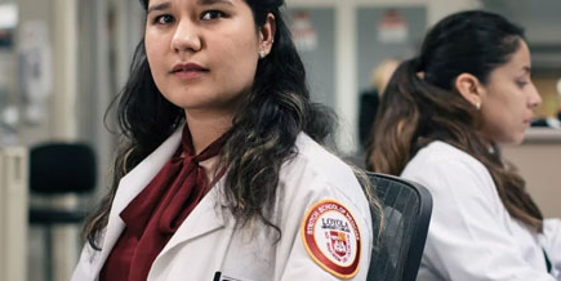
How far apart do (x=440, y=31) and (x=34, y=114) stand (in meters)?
5.21

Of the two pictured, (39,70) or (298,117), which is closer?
(298,117)

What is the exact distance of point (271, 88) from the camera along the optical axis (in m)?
1.30

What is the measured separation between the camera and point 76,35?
24.1ft

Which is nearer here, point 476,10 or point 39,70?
point 476,10

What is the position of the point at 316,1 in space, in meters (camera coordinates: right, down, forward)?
(0.34, -1.29, 8.71)

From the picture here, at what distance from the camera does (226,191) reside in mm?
1186

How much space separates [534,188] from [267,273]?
179 cm

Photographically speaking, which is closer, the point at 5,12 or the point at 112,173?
the point at 112,173

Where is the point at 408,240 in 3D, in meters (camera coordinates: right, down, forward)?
(0.16, 0.13, 1.19)

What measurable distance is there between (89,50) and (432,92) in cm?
598

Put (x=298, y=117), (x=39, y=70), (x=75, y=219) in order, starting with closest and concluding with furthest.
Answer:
(x=298, y=117) → (x=75, y=219) → (x=39, y=70)

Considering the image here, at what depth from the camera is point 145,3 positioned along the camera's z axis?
1371 millimetres

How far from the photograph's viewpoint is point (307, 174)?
45.7 inches

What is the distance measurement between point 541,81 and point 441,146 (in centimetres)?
1984

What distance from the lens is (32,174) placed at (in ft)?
17.3

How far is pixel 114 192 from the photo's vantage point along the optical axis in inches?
57.3

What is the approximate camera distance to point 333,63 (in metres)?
8.68

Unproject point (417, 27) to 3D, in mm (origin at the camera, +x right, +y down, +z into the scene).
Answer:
(1240, -1025, 8455)

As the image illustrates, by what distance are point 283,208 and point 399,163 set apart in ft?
2.30

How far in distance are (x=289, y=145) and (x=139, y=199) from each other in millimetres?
247

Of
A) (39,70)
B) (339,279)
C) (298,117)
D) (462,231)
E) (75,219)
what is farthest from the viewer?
(39,70)

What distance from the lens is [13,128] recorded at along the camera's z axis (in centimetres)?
672
